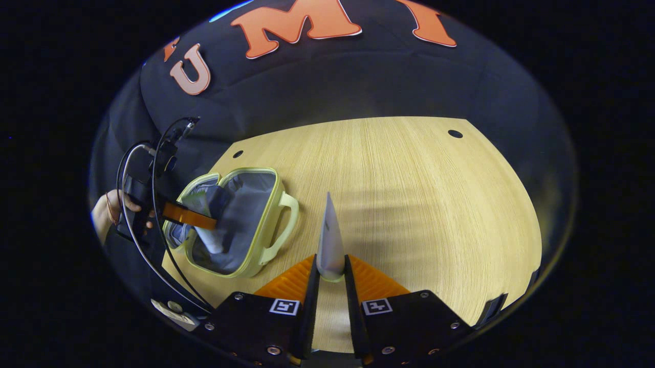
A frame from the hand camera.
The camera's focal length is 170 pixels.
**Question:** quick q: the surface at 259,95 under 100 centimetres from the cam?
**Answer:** yes

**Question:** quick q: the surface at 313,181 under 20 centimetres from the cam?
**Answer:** no

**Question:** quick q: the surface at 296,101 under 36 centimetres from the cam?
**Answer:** no

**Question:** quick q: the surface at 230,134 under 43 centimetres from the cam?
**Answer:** no

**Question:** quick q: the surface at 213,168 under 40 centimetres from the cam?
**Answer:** no

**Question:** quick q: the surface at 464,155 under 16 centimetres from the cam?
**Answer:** no

